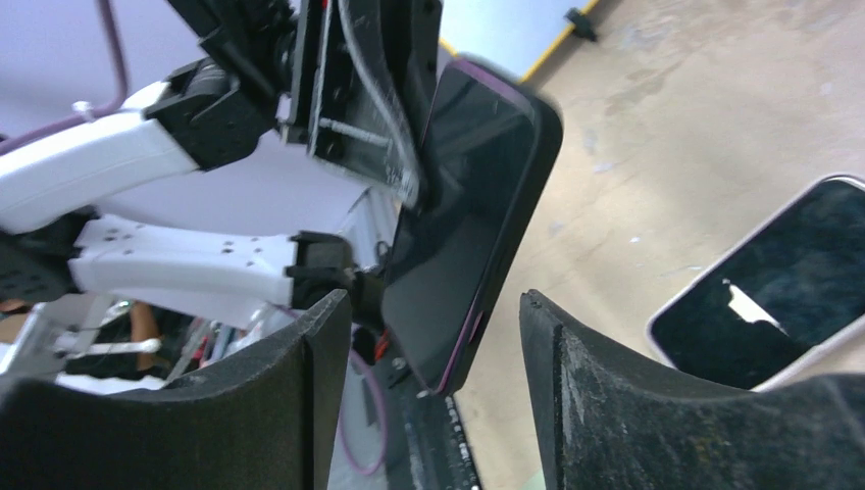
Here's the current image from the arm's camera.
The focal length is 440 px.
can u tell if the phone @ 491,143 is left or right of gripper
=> Right.
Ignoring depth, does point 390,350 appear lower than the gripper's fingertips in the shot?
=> Yes.
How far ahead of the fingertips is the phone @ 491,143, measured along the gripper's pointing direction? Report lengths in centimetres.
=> 5.1cm.
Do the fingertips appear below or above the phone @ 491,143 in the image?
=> Below.
